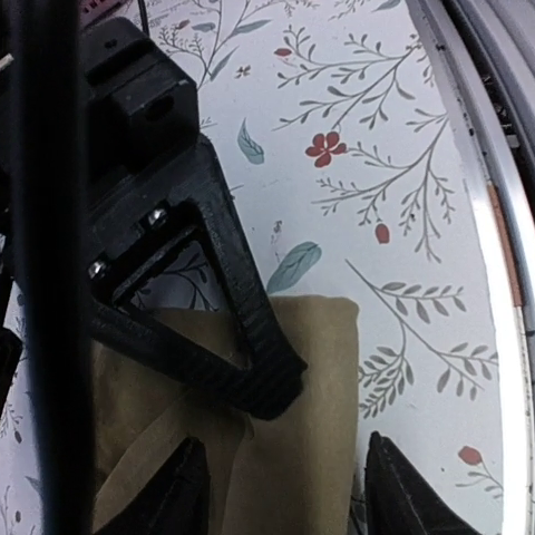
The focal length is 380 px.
Aligning the fingers with the tan cloth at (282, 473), as seen in the wrist camera, takes a vertical move of 3 centimeters down.
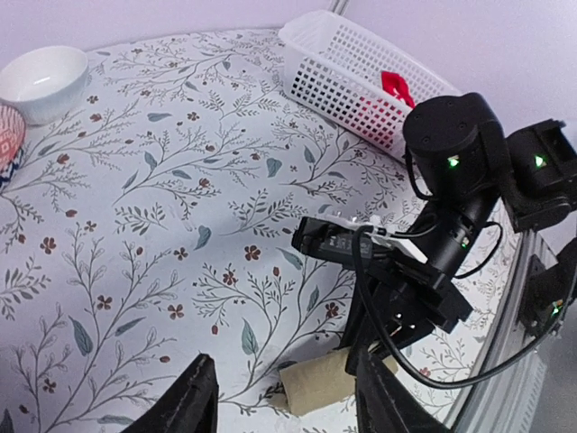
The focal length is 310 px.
Aligning the fingers with the white bowl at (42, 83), as seen in the wrist camera, takes a vertical move of 11 centimeters up.
